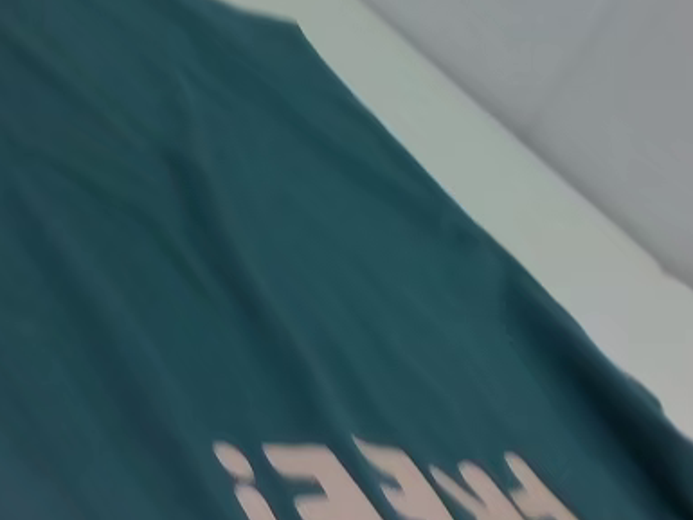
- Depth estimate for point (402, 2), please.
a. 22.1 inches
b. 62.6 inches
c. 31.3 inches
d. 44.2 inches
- d
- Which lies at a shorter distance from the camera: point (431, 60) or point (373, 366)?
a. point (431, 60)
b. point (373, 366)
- b
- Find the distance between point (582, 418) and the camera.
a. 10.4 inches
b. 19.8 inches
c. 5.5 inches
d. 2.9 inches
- b
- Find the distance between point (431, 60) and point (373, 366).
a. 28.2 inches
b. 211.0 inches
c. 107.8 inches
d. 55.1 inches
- a
